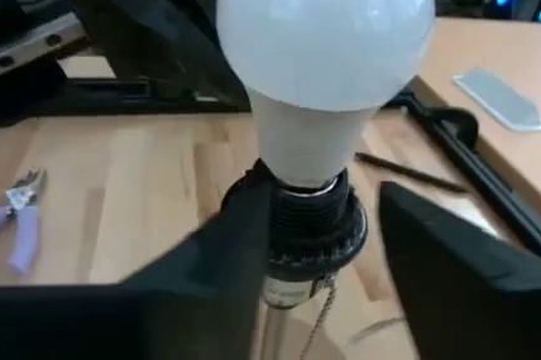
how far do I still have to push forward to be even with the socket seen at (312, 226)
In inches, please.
0.8 in
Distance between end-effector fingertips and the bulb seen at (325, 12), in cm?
4.9 cm
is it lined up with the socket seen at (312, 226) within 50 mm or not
Yes
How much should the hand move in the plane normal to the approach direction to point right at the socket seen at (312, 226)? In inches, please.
Left 0.2 in, down 0.9 in
